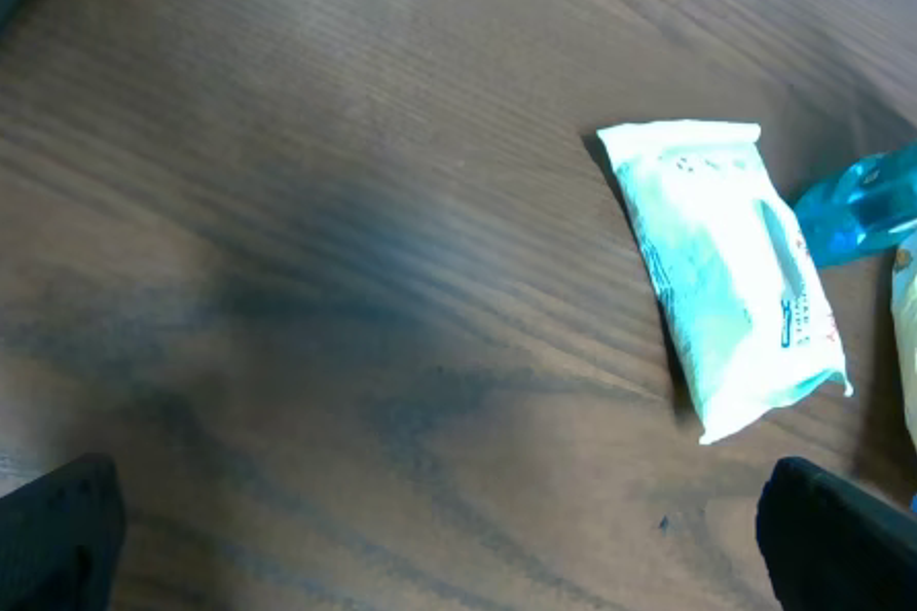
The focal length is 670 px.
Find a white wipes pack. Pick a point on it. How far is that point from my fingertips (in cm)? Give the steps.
Where the fingertips would meet: at (428, 495), depth ≈ 9.5 cm
White wipes pack: at (735, 280), depth ≈ 23.3 cm
Ahead = object depth − fingertip depth = 23.3 − 9.5 = 13.8 cm
Right of the fingertips ≈ 10.6 cm
Down from the fingertips ≈ -2.6 cm
Total distance = √(ahead² + right² + down²) = √(13.8² + 10.6² + (-2.6)²) = 17.6 cm
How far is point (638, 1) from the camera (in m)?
0.319
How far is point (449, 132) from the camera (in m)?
0.249
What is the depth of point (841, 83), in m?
0.360
